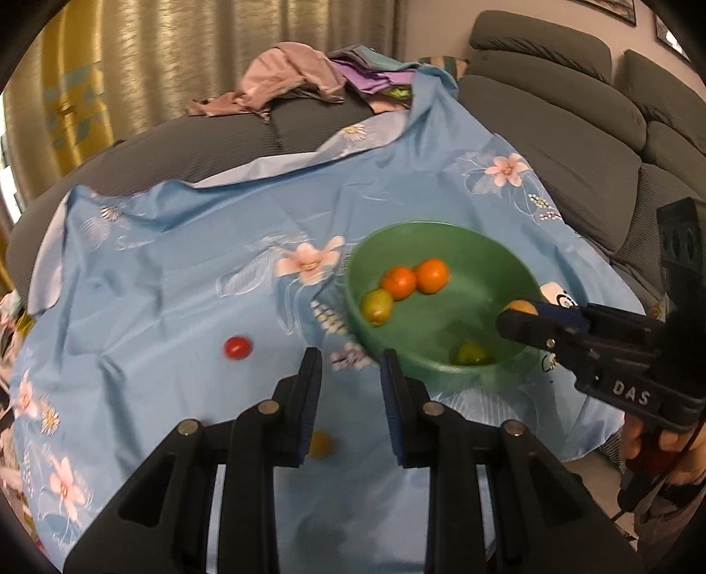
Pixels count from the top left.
Of the two, point (182,132) and point (430,279), which one is farther back?
=> Point (182,132)
For this image, determine the depth of point (535,316).
=> 126mm
Guess how far point (341,223) is from the lens.
=> 408mm
If I'm looking through this camera, how far away is point (249,326)?
=> 296mm
